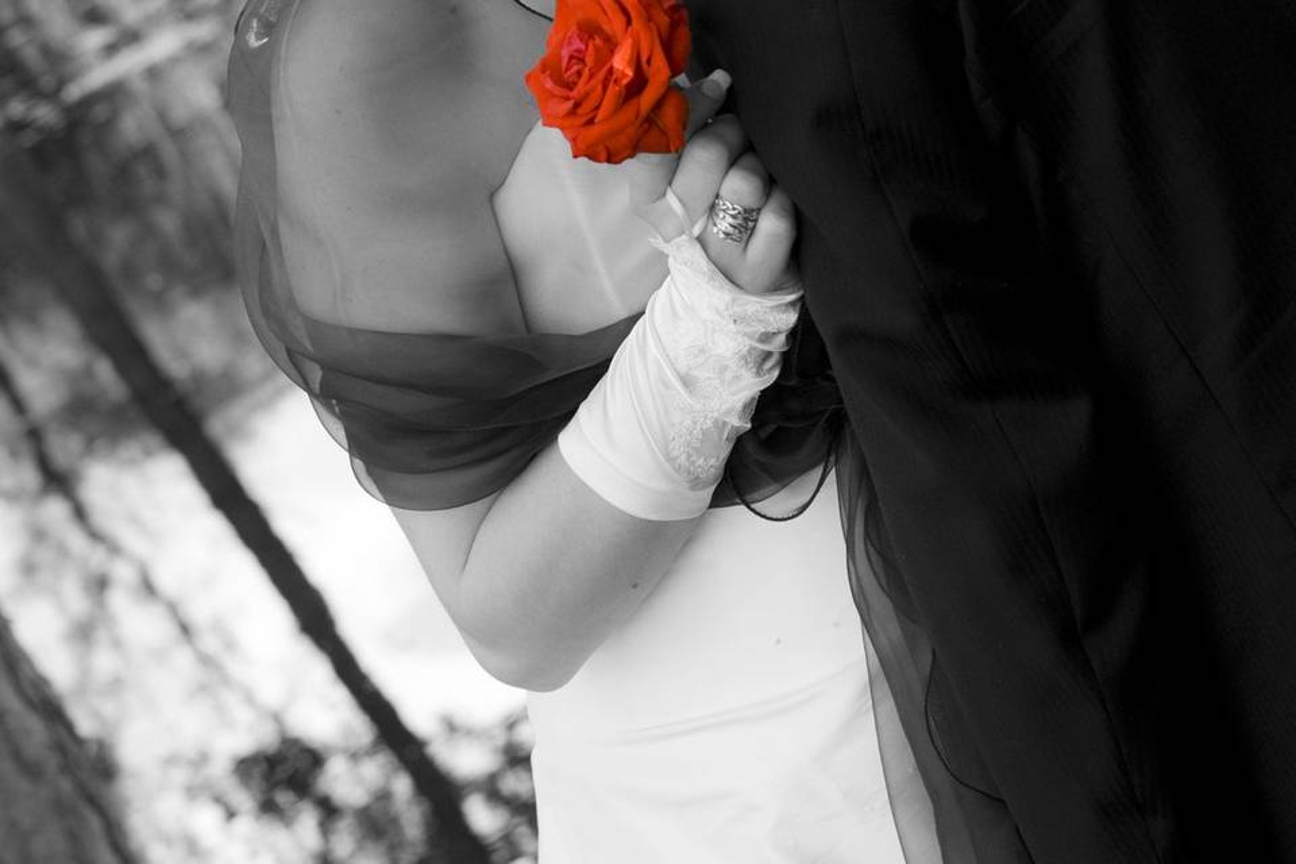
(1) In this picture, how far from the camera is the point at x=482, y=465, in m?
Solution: 1.271 m
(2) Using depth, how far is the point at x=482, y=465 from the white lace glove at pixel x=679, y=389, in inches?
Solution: 6.3 in
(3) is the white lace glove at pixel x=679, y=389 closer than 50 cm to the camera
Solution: no
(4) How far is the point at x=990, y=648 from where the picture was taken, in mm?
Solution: 1054 mm
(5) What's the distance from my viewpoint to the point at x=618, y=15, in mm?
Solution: 1005 mm
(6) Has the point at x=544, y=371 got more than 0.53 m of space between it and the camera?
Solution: yes
